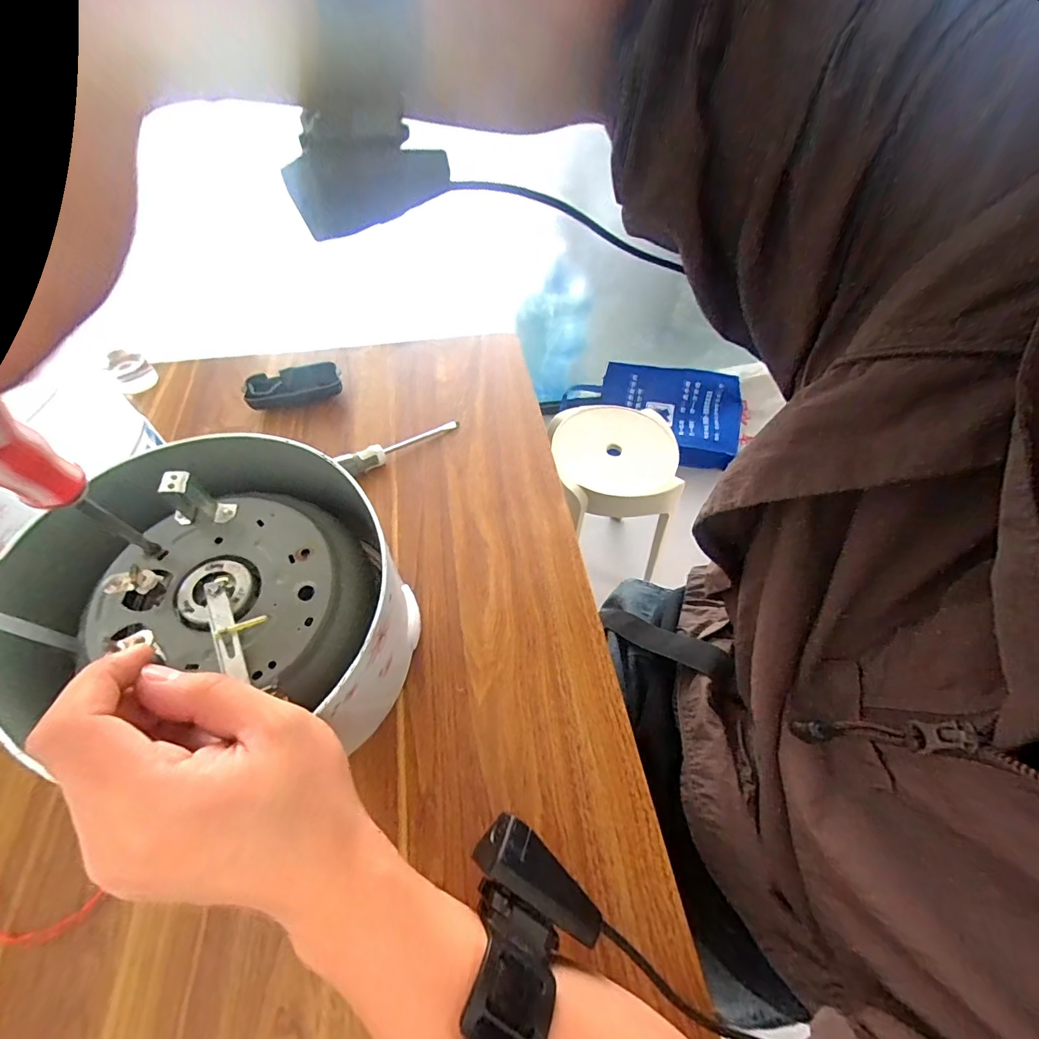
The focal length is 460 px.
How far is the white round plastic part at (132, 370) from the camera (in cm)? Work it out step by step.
Edges: (115, 350), (146, 392)
Physical size ≈ 6.9 cm
Size in the image = sqrt((146 - 115)^2 + (392 - 350)^2) = 52 px
Depth = focal length * physical size / size in the image = 460 * 6.9 / 52 = 61.0 cm
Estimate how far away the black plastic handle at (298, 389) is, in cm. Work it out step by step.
Edges: (243, 396), (341, 379)
Physical size ≈ 12.5 cm
Size in the image = sqrt((341 - 243)^2 + (396 - 379)^2) = 99 px
Depth = focal length * physical size / size in the image = 460 * 12.5 / 99 = 58.1 cm
